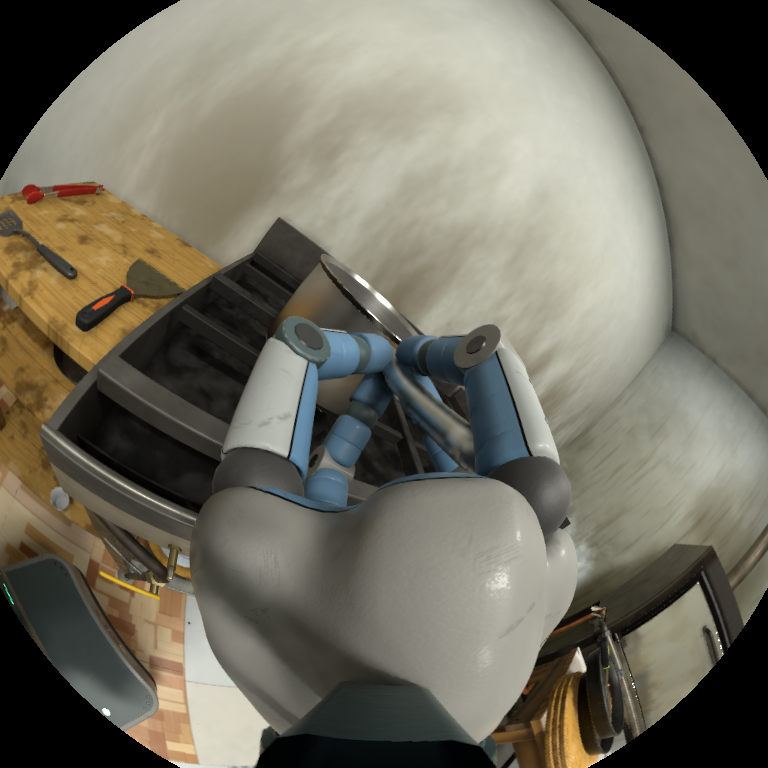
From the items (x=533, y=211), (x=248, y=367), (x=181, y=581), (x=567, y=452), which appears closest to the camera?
(x=248, y=367)

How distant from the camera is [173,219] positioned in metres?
0.458

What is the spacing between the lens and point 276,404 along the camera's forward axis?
0.061 meters

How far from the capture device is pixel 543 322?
2.930ft

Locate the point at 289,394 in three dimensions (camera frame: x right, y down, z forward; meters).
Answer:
(-0.025, 0.003, 0.066)

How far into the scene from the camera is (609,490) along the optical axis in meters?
1.166

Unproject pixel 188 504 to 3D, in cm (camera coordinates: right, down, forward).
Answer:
(-16.9, 10.4, 16.5)

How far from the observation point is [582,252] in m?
0.726

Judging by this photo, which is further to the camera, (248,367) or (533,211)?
(533,211)

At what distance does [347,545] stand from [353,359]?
3.38 inches

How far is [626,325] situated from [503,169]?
1147 mm

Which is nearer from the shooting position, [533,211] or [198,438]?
[198,438]

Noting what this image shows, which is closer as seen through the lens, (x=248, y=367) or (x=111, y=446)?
(x=111, y=446)

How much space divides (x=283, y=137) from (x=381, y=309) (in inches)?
22.37

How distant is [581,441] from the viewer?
58.80 inches

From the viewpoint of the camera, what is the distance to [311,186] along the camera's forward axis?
517 millimetres

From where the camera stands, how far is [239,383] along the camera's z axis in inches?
14.16

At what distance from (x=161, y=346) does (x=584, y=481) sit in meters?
2.121

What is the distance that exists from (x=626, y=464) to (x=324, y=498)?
6.543 ft

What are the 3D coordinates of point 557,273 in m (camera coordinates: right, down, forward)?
(0.651, -0.414, 0.771)

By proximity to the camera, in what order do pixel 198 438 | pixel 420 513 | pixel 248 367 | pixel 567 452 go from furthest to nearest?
pixel 567 452, pixel 248 367, pixel 198 438, pixel 420 513

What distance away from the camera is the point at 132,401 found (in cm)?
13.6

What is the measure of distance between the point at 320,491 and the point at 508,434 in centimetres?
9.1
